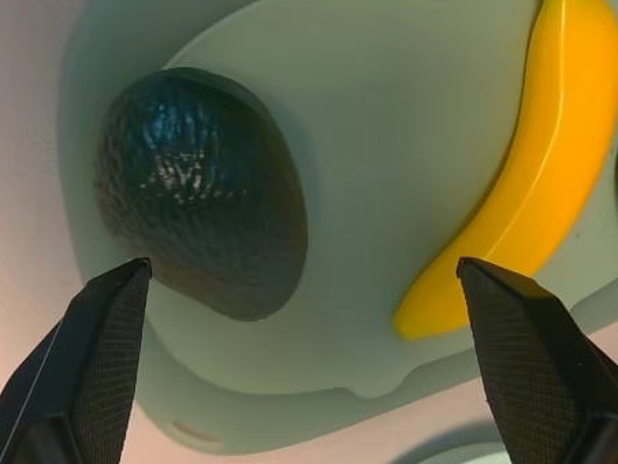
- Tell me the distance from the viewpoint to the surface at (x=507, y=74).
(1) 37.3 cm
(2) 21.9 cm
- 2
- Any idea how far the surface at (x=513, y=330) is from the surface at (x=316, y=273)?
(1) 18.4 cm
(2) 11.7 cm
- 2
- What depth would a depth sensor at the camera report for the surface at (x=425, y=204)?
(1) 22.5 cm
(2) 39.4 cm
(3) 68.9 cm
- 1
- How much distance separates the camera from the surface at (x=423, y=117)?
(1) 42.5 cm
(2) 21.1 cm
(3) 10.5 cm
(4) 85.7 cm
- 2
- At what distance from the camera does the surface at (x=513, y=330) appear?
(1) 25.2 cm
(2) 6.7 cm
(3) 10.4 cm
(4) 16.2 cm
- 3
- What is the Euclidean distance between the surface at (x=425, y=204) and the surface at (x=423, y=117)?
(1) 5.8 cm
(2) 3.6 cm
- 2
- From this vantage point, how far off is the surface at (x=529, y=271)?
(1) 24.1 cm
(2) 42.1 cm
- 1
- Quick one: depth of the surface at (x=160, y=17)?
(1) 7.6 cm
(2) 16.5 cm
- 2
